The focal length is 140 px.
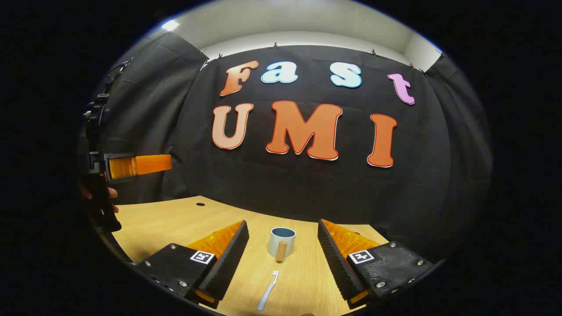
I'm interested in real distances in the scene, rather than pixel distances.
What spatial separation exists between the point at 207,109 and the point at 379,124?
998 millimetres

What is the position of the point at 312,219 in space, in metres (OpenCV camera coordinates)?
(0.150, 0.323, 0.630)

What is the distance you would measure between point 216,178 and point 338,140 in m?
0.686

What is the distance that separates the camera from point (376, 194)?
556mm

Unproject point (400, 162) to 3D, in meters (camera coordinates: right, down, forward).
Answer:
(0.596, 0.004, 0.519)

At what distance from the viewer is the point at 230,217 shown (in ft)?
1.854

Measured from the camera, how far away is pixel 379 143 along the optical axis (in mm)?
548

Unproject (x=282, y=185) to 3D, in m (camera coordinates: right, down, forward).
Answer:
(0.000, 0.127, 0.659)

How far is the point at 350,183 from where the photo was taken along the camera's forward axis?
0.587 m

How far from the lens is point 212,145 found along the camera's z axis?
0.748m

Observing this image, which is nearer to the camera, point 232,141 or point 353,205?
point 353,205

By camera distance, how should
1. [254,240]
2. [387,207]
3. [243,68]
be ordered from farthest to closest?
[243,68] → [387,207] → [254,240]

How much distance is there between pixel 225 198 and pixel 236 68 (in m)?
0.963

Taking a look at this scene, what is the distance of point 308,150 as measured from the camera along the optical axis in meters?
0.623

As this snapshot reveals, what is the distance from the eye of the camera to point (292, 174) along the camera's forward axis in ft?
2.118

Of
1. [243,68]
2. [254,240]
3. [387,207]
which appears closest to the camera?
[254,240]

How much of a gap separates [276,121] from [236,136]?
0.762ft

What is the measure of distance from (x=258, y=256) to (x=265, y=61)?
1104 mm

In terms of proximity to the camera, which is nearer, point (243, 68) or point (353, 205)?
point (353, 205)

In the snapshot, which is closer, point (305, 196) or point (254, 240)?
point (254, 240)

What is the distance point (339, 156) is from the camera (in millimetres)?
594

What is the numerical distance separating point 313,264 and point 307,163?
1.536ft

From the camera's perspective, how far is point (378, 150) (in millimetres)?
549
